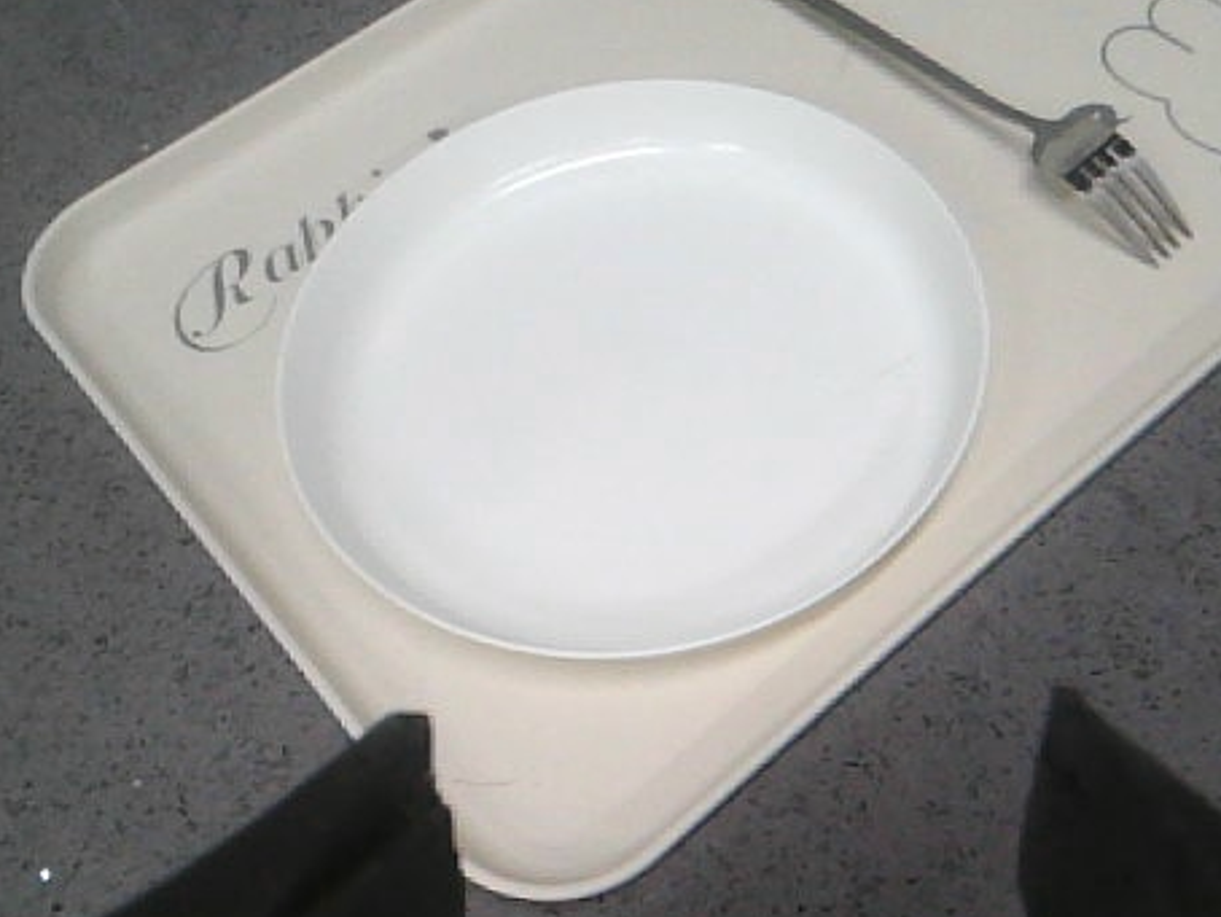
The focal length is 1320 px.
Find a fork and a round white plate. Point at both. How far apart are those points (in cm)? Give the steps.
Fork: pixel (1082, 149), depth ≈ 37.7 cm
Round white plate: pixel (633, 364), depth ≈ 35.8 cm
Gap in the image plane ≈ 14.1 cm
Depth gap = 37.7 − 35.8 = 1.9 cm
Total distance = √(gap in the image plane² + depth gap²) = √(14.1² + 1.9²) = 14.2 cm
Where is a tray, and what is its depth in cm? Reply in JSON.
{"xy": [579, 767], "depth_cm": 30.2}
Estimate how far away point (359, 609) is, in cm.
32.7
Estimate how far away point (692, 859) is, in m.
0.290
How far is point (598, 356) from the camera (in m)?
0.360
